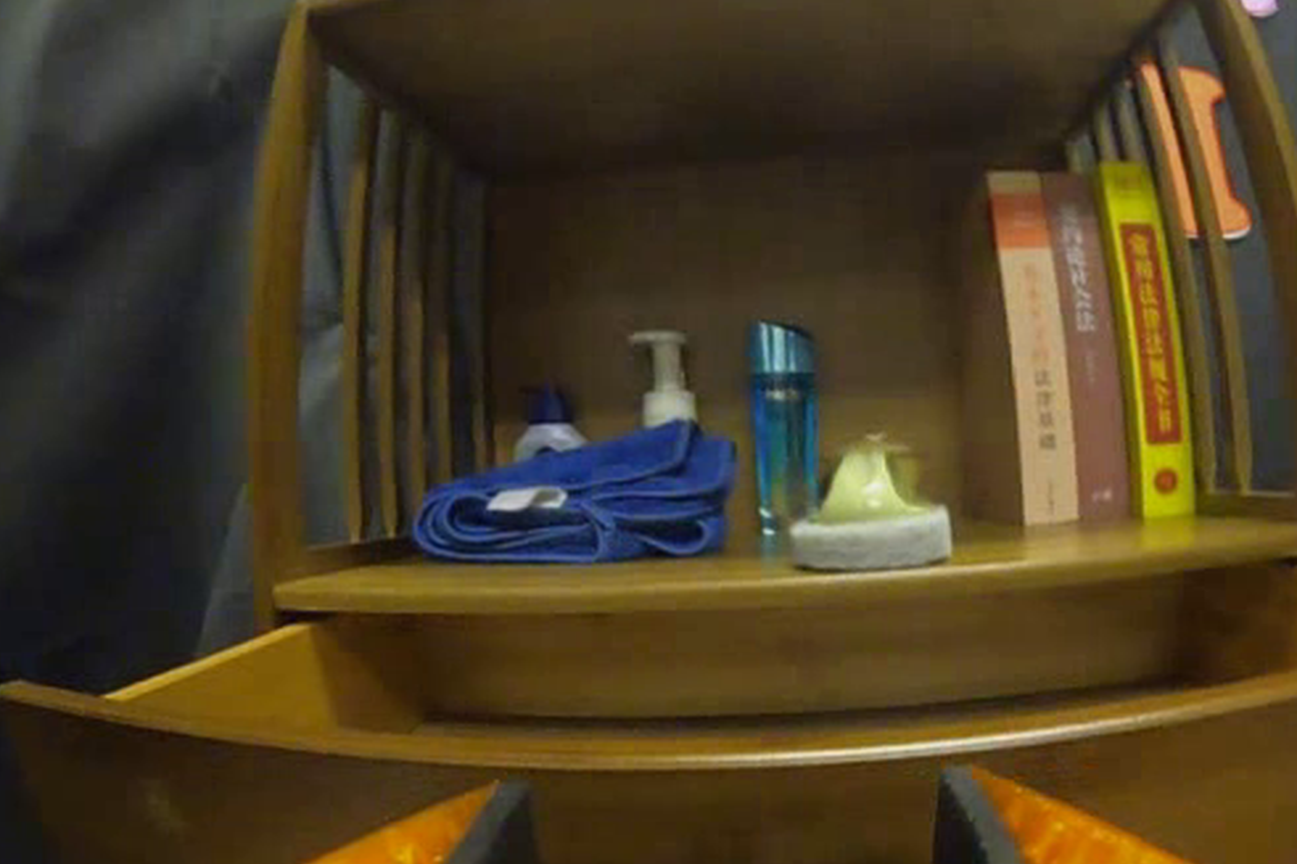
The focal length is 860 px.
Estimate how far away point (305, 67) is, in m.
0.47
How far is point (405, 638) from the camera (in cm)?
51.5
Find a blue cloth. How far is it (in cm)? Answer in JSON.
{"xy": [643, 482], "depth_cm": 54.2}
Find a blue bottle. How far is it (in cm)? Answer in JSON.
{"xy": [783, 350], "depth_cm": 72.5}
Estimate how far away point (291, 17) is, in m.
0.46
